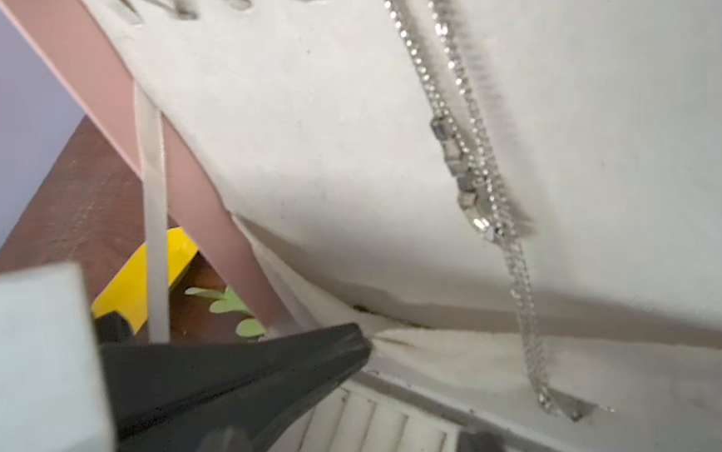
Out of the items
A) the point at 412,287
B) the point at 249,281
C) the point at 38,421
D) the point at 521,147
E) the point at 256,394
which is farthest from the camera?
the point at 249,281

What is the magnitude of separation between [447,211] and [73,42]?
13.6 cm

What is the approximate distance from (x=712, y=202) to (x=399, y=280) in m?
0.117

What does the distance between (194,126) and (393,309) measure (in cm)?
10.9

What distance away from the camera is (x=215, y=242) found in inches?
9.72

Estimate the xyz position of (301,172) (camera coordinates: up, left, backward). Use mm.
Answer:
(19, 21, -195)

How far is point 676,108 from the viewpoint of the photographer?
11.1 centimetres

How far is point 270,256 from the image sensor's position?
0.262m

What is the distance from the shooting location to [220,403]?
17.9 centimetres

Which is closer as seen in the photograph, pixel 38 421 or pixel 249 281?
pixel 38 421

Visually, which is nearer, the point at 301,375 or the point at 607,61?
the point at 607,61

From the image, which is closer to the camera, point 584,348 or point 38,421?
point 38,421

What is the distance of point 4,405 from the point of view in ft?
0.288

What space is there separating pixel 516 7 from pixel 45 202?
62.5 cm

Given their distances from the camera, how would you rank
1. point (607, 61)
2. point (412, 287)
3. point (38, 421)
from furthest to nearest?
point (412, 287) > point (607, 61) > point (38, 421)

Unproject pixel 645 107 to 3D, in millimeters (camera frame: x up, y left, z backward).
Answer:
(23, -57, -114)

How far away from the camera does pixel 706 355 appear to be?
0.161m

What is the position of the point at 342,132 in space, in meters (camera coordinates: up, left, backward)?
(0.027, 0.006, -0.167)

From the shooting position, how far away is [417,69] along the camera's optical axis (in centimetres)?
13.0

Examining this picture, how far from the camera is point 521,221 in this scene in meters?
0.160

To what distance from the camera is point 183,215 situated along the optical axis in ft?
0.758

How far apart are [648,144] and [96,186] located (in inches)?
21.70

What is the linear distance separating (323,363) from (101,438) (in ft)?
0.370
